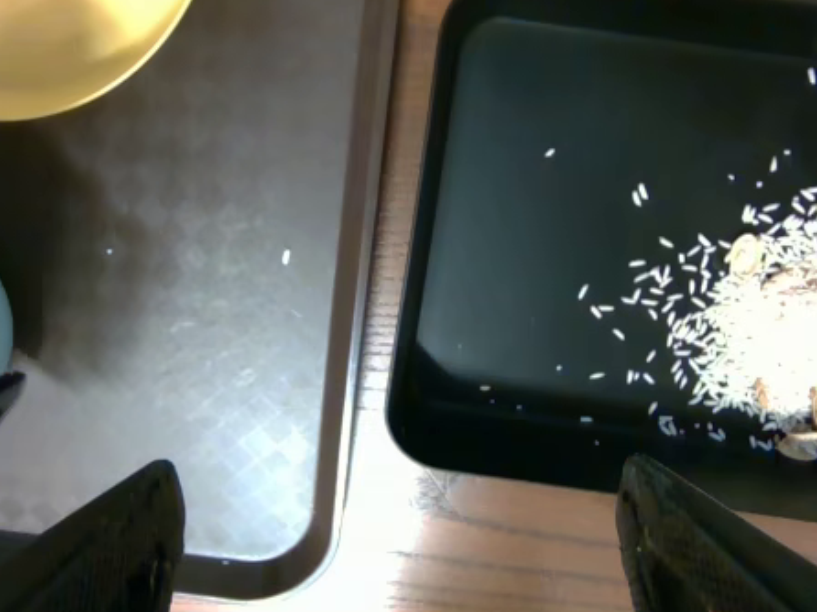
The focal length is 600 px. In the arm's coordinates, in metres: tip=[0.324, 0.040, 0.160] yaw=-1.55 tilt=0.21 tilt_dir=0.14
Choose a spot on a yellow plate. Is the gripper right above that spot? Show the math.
Yellow plate: at (10, 39)
Going straight down, the gripper lands at: (399, 288)
Offset right in the picture ~ -0.159 m
Offset up in the picture ~ 0.101 m
Picture right, in the arm's axes = (cos(yaw), sin(yaw)) = (cos(-1.55), sin(-1.55)) = (0.021, -1.000)
Picture up, in the arm's axes = (-sin(yaw), cos(yaw)) = (1.000, 0.021)
Move = offset right * picture right + offset up * picture up = -0.159 * (0.021, -1.000) + 0.101 * (1.000, 0.021) = (0.098, 0.161) m
Target = tip + move = (0.324, 0.040) + (0.098, 0.161) = (0.422, 0.201) m
Length of the move = sqrt(0.098**2 + 0.161**2) = 0.188 m
Lined up (within 0.02 m)? 0.188 >= 0.02, so no
